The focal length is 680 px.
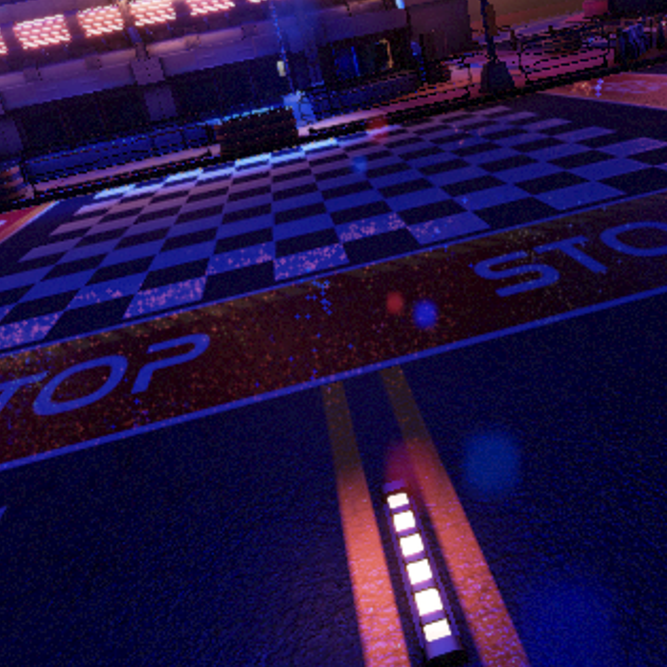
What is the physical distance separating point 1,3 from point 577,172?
63.4ft

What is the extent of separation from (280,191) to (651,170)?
6921 millimetres

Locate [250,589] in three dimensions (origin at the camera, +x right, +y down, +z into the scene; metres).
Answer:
(-0.41, 1.28, 3.80)

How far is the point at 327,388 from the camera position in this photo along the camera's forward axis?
5525 millimetres

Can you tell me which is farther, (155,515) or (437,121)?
(437,121)

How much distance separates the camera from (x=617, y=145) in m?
10.6

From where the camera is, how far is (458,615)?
331 centimetres

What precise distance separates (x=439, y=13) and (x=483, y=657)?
43.9m

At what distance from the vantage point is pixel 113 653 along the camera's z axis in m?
3.67

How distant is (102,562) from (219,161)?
1556cm

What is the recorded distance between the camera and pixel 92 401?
6363 mm

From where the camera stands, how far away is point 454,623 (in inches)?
128

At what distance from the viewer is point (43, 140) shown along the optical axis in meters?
22.5

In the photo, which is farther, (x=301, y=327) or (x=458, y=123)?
(x=458, y=123)

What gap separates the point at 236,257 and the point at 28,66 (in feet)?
51.6

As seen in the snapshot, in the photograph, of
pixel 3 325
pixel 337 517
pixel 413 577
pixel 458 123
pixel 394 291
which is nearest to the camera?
pixel 413 577

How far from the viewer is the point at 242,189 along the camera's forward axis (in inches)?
559

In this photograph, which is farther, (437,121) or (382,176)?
(437,121)

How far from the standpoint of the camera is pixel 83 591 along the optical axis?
13.5ft

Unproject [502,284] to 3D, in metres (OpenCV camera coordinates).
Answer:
(1.67, -0.50, 6.54)

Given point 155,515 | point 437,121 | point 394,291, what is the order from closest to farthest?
point 155,515 < point 394,291 < point 437,121

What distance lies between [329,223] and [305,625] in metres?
7.29

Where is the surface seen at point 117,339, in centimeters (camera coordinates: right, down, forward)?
(-231, 1, 764)
